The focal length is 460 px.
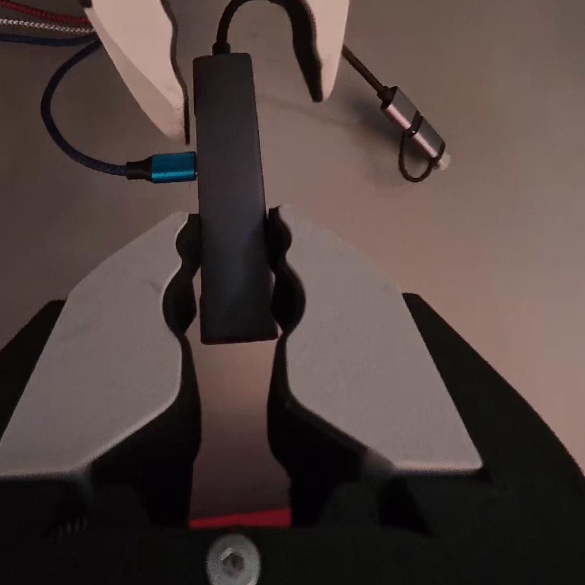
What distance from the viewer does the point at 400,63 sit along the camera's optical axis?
0.274 metres

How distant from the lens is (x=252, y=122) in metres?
0.149

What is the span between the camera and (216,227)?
13.6cm

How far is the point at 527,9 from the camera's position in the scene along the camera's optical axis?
0.974 ft

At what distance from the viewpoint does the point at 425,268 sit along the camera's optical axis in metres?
0.279

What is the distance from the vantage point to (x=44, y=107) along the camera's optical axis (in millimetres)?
213

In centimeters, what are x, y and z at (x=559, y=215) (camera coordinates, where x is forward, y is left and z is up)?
(30.2, -16.1, 5.1)

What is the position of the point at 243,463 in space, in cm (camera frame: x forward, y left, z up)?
(25.1, 2.9, -8.7)

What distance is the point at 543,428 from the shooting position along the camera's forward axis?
7.6cm

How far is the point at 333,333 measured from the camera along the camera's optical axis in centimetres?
8.9

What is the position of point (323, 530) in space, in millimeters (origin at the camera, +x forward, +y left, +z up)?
(57, -3, -27)

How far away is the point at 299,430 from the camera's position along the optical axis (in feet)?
0.240
